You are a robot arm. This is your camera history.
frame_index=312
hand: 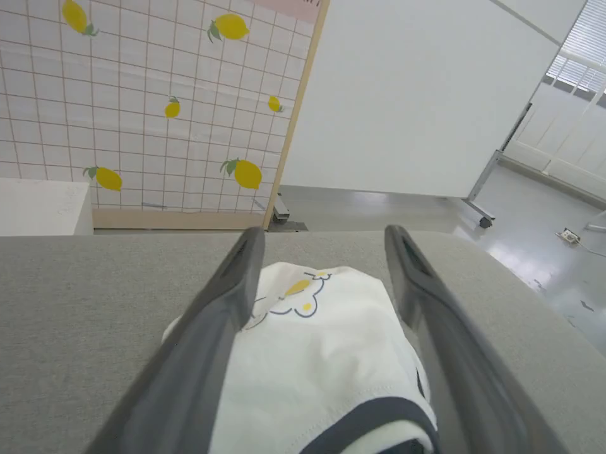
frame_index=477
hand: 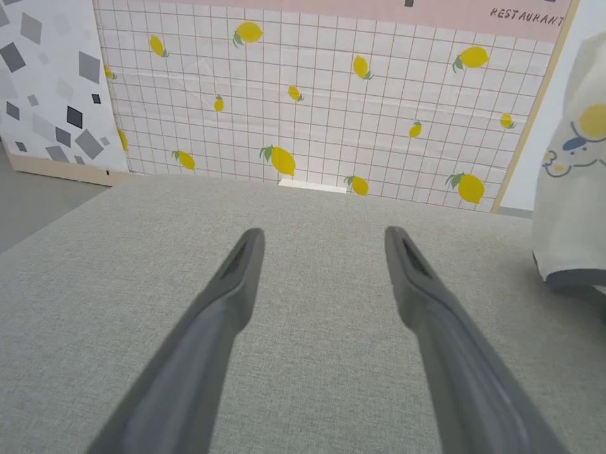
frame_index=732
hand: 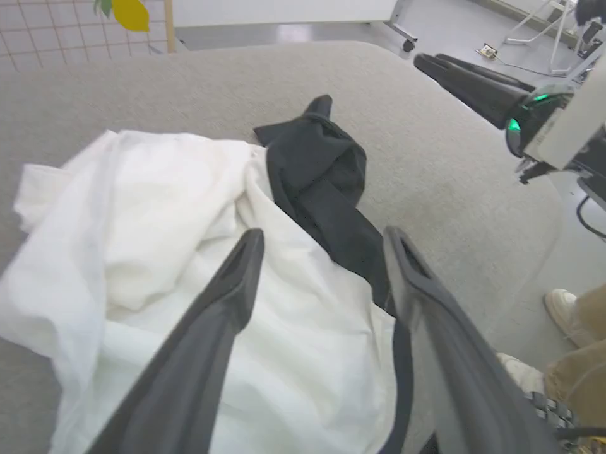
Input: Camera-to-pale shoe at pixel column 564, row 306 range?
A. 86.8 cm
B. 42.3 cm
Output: A
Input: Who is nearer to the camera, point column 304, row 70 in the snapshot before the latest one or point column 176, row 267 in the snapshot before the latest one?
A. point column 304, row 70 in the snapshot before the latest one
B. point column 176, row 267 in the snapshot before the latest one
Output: B
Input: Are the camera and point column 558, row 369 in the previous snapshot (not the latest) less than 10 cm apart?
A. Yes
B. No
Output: B
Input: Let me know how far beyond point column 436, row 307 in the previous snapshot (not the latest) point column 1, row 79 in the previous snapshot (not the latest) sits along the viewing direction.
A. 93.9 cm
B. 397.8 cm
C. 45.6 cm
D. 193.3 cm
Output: A
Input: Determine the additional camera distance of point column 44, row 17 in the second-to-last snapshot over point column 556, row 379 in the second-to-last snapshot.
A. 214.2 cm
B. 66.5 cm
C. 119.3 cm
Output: B
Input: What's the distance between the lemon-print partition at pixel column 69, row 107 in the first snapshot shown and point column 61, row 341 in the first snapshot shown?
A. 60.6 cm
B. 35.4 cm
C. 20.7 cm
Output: A
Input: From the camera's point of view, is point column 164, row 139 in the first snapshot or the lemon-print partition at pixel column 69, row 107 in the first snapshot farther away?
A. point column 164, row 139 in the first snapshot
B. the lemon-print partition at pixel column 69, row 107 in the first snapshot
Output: A
